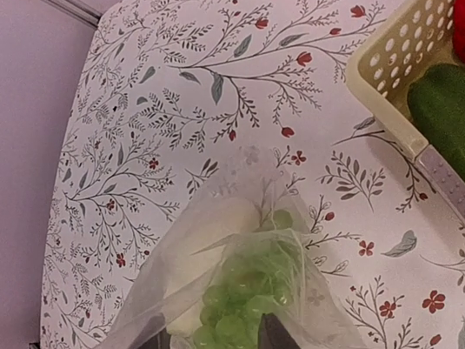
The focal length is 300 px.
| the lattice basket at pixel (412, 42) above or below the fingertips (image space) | Above |
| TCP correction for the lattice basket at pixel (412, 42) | Right by 0.135 m; up by 0.103 m |
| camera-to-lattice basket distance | 0.151 m |
